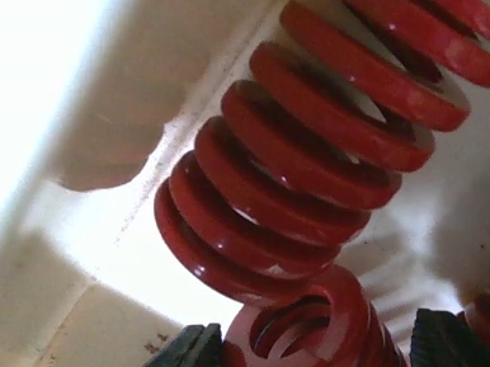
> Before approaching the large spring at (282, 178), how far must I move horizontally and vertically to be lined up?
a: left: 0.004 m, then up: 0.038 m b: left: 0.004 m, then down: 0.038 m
a
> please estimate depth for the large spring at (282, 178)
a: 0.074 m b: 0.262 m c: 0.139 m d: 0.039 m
a
